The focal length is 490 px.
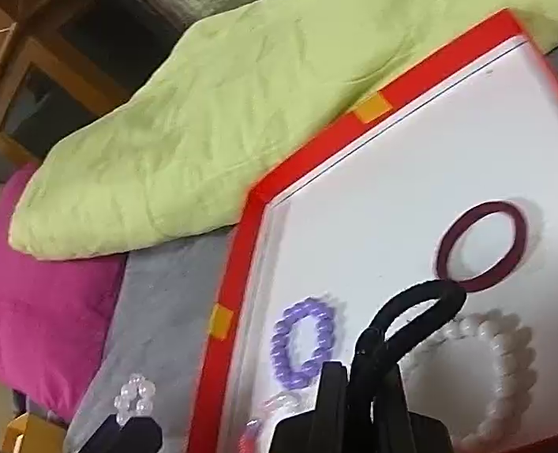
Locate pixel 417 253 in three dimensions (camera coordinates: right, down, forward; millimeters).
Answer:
(74, 15, 254)

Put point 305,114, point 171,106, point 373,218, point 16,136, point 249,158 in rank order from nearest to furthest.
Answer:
1. point 373,218
2. point 305,114
3. point 249,158
4. point 171,106
5. point 16,136

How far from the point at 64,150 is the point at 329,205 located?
43.8 cm

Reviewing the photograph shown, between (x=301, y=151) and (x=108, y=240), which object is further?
(x=108, y=240)

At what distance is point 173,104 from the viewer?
1.894 feet

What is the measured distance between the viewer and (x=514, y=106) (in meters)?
0.257

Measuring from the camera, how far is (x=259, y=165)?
41.6cm

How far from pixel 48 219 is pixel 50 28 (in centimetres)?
55.9

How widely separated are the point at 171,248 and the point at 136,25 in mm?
691

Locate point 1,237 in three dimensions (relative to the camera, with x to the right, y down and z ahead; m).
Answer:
(-0.455, 0.013, 0.696)

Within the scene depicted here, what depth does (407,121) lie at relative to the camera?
336 millimetres

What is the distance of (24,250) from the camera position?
60.8 centimetres

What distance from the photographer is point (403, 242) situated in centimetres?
26.9

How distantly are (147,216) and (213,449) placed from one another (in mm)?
262

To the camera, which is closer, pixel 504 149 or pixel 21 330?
pixel 504 149

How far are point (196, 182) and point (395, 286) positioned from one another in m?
0.246

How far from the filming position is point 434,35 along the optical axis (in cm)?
32.3

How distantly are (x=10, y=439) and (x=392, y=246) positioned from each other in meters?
0.702

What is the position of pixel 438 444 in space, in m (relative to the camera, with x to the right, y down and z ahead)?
(0.031, 0.044, 0.085)

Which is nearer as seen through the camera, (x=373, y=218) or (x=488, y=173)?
(x=488, y=173)

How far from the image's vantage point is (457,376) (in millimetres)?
192

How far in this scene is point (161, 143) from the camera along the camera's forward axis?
1.639 ft

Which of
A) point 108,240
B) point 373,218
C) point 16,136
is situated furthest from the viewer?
point 16,136
